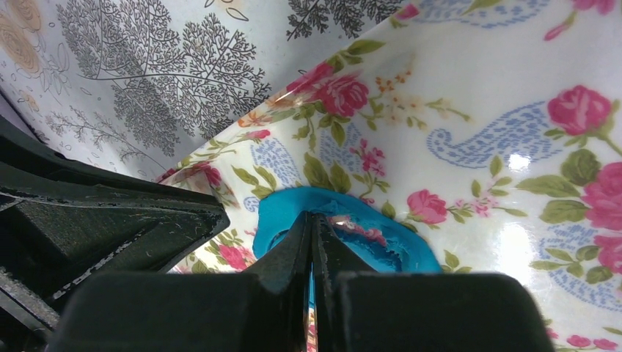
Of the surface at (459, 225) and the surface at (551, 78), the one sitting further away is the surface at (459, 225).
Going straight from the surface at (459, 225) to the surface at (166, 204) covers 128 mm.
The depth of the surface at (166, 204) is 150 mm.
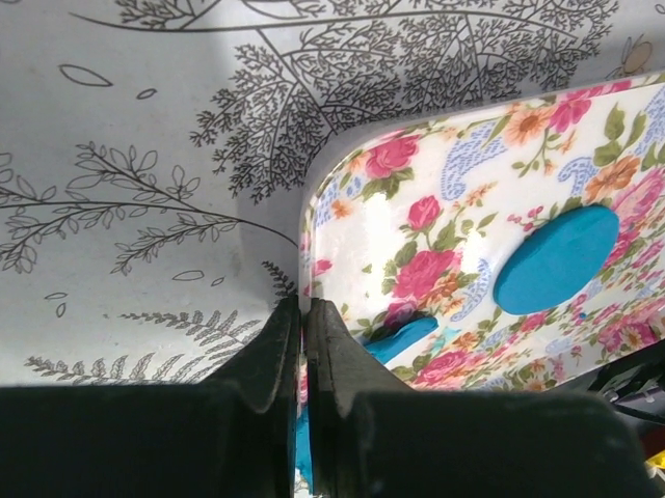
Of the surface at (576, 113) and the surface at (96, 79), the one sitting further away is the surface at (576, 113).
Going straight from the surface at (566, 478) to the surface at (177, 109) covers 93 mm.
The depth of the surface at (206, 245) is 121 mm.
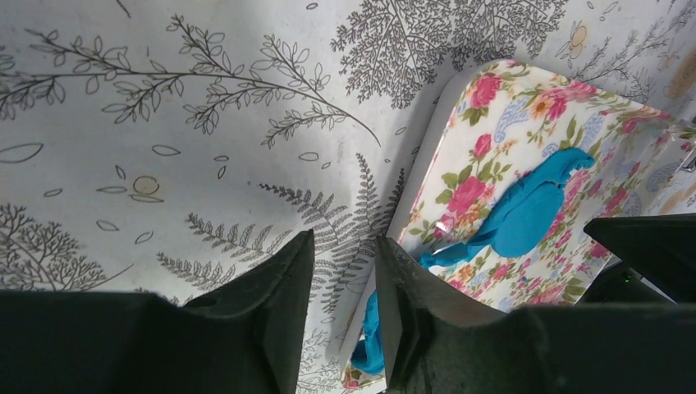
Of the surface at (428, 277) and the surface at (517, 348), the one sitting further away is the surface at (428, 277).
Going straight from the surface at (428, 277) to the surface at (496, 52) covers 117 mm.
The depth of the surface at (581, 66) is 193 mm.
